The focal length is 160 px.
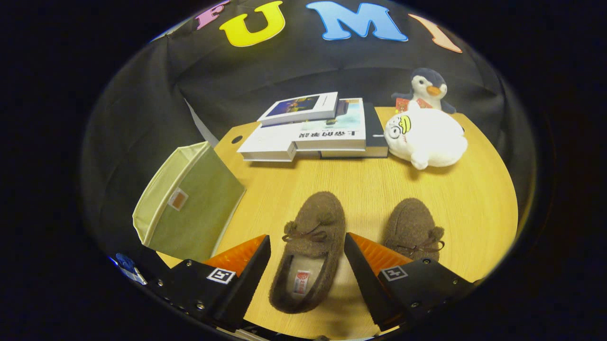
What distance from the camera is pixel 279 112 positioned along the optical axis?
1.431ft

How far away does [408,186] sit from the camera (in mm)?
254

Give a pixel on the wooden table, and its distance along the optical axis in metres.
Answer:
(332, 180), 0.320 metres

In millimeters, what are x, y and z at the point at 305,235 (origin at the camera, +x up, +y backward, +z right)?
(-90, -192, -2)

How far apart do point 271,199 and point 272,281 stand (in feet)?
0.644

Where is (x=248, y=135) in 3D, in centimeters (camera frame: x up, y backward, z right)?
(20.7, -62.2, -25.7)

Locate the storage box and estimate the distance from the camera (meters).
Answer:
(189, 203), 0.217 meters

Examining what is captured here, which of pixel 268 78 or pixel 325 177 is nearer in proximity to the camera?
pixel 325 177

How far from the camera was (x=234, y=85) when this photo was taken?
58.9 cm

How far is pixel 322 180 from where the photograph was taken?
32.6 centimetres

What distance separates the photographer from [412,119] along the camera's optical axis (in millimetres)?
241

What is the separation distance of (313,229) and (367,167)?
0.648ft

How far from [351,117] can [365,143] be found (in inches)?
4.38

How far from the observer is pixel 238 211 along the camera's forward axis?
13.00 inches

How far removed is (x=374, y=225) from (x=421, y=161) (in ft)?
0.514

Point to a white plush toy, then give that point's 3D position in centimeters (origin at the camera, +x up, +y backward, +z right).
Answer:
[424,137], at (8.3, -21.9, 21.7)

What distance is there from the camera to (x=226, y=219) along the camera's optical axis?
31.1cm

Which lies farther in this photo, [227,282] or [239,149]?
[239,149]

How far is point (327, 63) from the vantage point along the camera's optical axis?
1.470 feet

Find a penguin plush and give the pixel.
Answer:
(427, 87)

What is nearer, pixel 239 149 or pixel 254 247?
pixel 254 247
